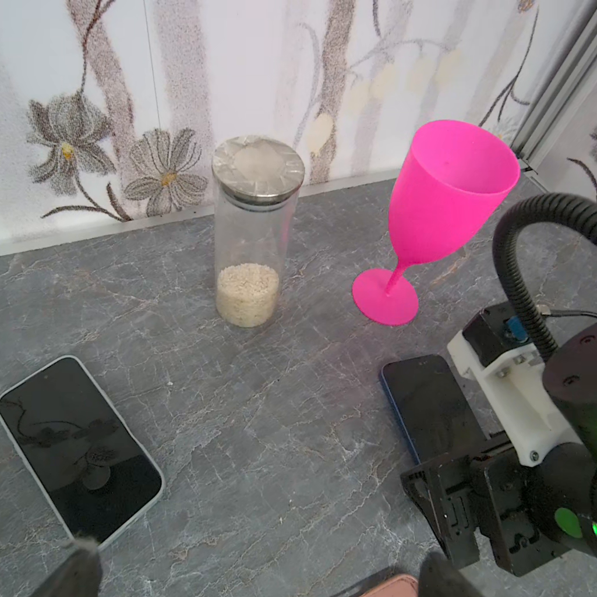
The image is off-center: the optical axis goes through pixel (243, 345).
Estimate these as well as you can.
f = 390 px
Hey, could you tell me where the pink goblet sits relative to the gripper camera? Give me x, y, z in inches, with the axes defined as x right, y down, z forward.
(5.4, -3.8, 11.4)

